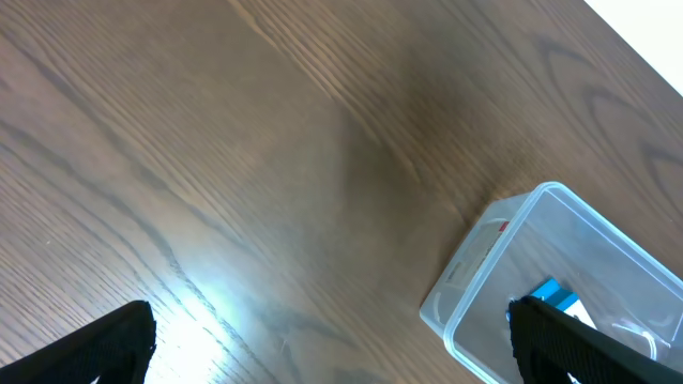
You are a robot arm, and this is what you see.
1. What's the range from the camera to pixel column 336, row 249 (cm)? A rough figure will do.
38cm
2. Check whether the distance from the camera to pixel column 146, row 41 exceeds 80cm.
no
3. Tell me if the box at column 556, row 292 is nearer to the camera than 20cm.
no
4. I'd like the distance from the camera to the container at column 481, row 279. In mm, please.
297mm
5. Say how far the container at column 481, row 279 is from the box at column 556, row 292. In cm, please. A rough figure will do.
17cm
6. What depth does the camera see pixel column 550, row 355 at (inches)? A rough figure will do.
3in
